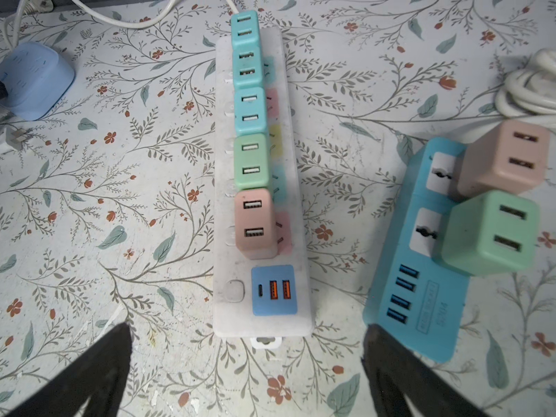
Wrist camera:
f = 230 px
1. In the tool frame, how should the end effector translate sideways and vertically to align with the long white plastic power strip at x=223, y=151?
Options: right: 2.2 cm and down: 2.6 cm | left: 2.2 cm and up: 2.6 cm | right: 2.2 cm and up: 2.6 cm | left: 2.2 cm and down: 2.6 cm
left: 2.2 cm and up: 2.6 cm
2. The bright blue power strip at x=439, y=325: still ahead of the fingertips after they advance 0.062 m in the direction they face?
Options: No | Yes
No
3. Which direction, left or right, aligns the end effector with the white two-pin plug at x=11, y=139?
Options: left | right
left
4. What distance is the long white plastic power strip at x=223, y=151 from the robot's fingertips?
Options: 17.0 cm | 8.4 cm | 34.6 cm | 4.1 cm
17.0 cm
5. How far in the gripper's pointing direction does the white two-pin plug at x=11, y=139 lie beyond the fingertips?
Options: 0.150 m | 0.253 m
0.253 m
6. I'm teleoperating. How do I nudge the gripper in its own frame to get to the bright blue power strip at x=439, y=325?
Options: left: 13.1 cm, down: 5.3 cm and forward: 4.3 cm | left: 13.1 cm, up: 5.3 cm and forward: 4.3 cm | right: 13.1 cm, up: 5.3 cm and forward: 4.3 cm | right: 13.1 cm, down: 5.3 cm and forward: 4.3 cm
right: 13.1 cm, down: 5.3 cm and forward: 4.3 cm
